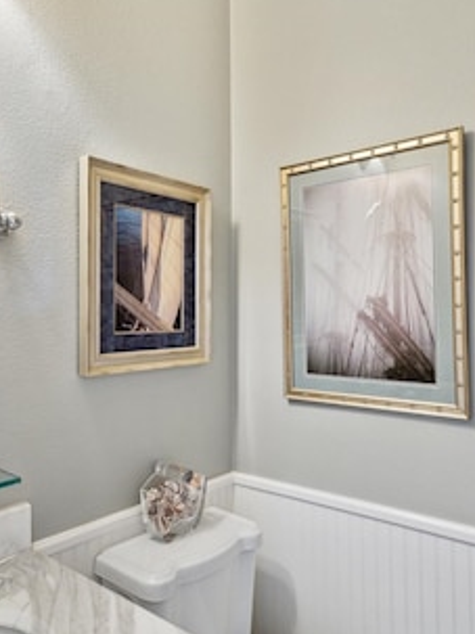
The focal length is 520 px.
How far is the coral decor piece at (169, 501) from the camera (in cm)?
131.9
